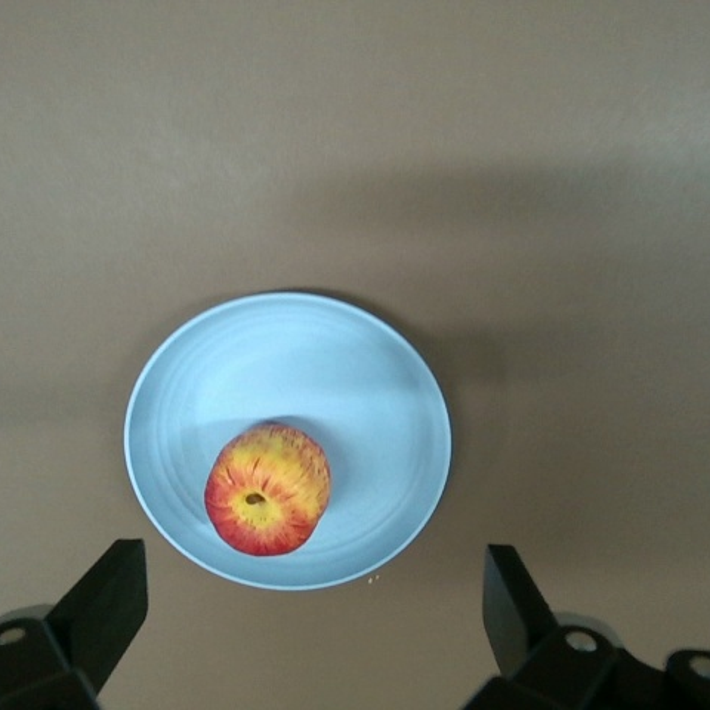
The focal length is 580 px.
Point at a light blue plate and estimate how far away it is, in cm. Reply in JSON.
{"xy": [306, 361], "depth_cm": 35.5}
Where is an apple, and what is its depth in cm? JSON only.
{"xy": [266, 494], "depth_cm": 31.6}
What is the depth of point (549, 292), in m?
0.350
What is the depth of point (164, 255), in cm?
33.9
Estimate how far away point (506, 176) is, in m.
0.330
